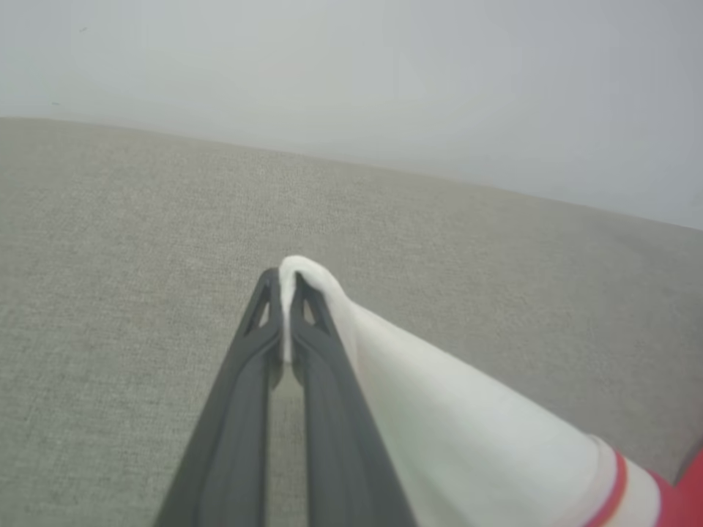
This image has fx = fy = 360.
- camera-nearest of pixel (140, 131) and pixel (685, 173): pixel (140, 131)
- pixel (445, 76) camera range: 51.7 centimeters
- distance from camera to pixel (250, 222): 27.2 centimeters
